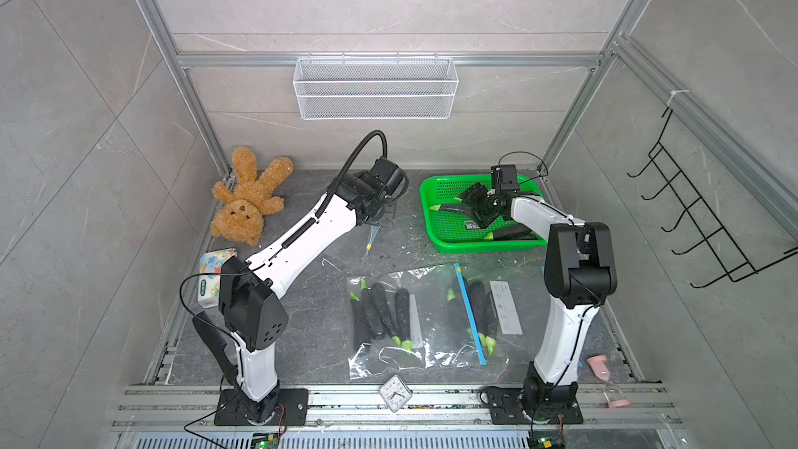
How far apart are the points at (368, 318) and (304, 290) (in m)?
0.204
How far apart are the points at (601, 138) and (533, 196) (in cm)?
42.9
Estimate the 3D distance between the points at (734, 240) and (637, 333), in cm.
37.4
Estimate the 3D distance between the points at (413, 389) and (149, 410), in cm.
60.9
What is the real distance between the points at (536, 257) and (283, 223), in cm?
78.9
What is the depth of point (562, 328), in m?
0.592
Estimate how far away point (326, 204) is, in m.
0.546
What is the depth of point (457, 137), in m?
1.169
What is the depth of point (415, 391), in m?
0.785
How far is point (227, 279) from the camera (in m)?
0.472
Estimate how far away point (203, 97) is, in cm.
104.3
